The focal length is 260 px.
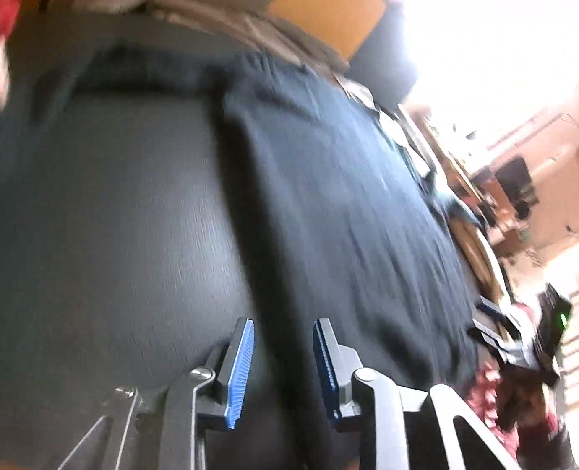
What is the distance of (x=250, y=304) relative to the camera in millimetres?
140

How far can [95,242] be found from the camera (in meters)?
0.105

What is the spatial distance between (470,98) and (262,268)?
1.962 m

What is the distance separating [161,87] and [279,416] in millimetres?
265

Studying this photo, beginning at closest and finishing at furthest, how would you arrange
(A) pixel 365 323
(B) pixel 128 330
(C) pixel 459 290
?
(B) pixel 128 330, (A) pixel 365 323, (C) pixel 459 290

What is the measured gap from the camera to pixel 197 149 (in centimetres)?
17.6

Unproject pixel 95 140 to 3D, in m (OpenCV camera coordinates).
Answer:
(-0.128, -0.066, 0.129)

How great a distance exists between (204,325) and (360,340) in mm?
109

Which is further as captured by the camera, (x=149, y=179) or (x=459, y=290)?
(x=459, y=290)

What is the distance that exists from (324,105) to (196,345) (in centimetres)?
34.0

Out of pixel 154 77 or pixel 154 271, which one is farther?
pixel 154 77

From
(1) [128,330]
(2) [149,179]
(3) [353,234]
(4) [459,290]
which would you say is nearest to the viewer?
(1) [128,330]

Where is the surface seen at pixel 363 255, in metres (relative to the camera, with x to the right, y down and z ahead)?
(0.064, 0.017, 0.215)

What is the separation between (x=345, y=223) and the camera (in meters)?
0.222

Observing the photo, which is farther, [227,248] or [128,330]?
[227,248]

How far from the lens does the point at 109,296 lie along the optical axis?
97 mm

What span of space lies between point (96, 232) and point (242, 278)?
0.087 m

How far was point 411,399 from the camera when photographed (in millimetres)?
65

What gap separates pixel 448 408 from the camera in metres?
0.053

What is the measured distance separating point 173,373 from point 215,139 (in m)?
0.168

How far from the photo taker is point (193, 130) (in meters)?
0.183

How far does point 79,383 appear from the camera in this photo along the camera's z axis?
0.225ft

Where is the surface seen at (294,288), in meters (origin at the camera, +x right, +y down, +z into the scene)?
(0.003, 0.032, 0.152)
